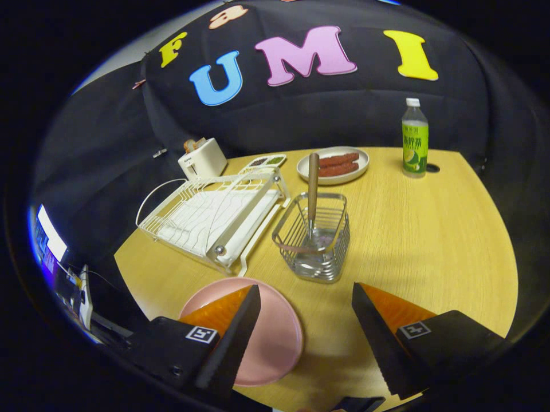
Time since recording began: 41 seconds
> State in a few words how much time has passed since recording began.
41 seconds
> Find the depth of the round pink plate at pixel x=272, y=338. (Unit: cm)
Maybe 17.7 centimeters.
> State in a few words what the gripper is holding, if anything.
Nothing, the gripper is empty.
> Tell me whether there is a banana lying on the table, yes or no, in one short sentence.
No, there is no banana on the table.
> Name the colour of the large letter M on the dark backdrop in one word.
Pink
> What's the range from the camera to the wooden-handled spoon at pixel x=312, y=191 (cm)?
Roughly 23.4 centimeters.
